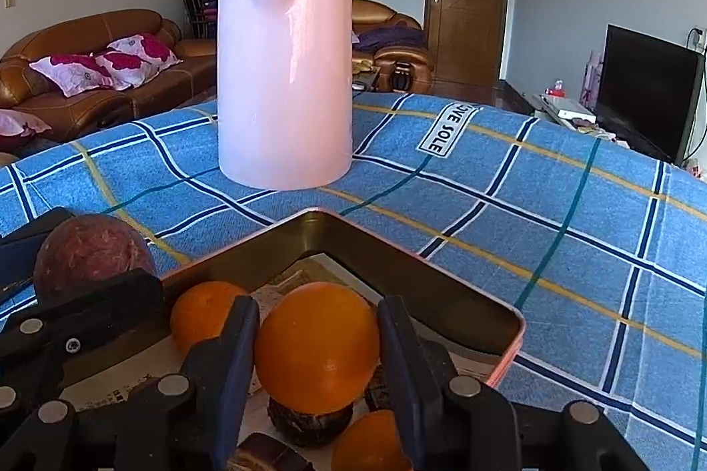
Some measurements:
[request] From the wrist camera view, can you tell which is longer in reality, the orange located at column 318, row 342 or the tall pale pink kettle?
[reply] The tall pale pink kettle
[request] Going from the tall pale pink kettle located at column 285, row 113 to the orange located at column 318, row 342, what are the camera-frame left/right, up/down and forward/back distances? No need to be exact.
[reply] Right: 27 millimeters, down: 113 millimeters, back: 246 millimeters
